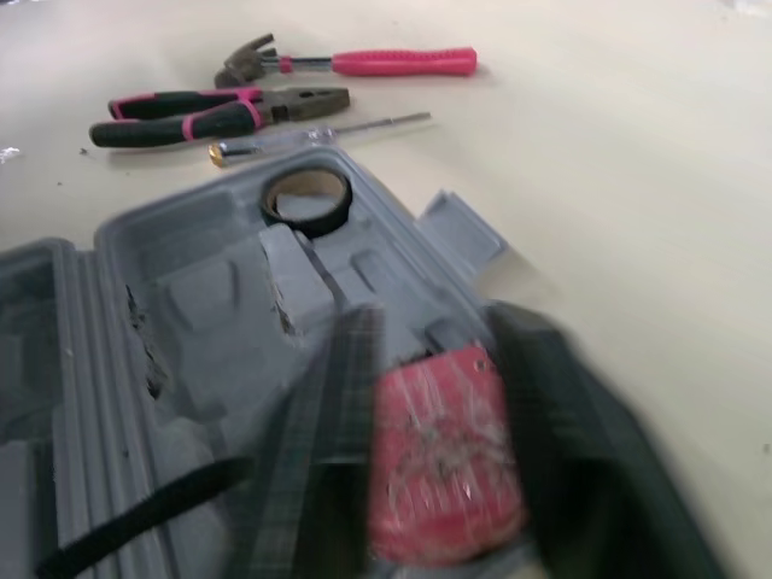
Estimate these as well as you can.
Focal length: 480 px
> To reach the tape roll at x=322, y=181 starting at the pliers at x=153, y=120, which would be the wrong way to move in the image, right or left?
left
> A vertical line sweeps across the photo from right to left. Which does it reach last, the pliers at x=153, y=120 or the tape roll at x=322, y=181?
the pliers
